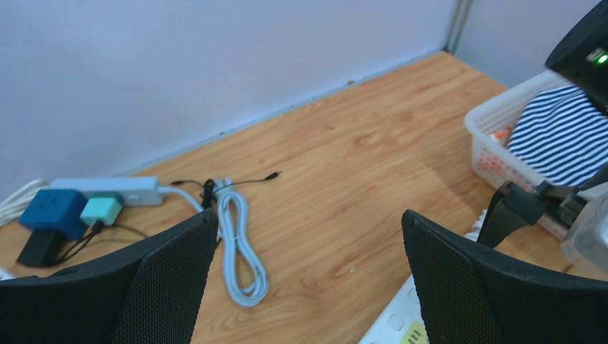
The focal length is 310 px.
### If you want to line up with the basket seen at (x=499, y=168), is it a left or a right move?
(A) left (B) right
B

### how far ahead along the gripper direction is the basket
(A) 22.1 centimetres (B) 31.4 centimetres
A

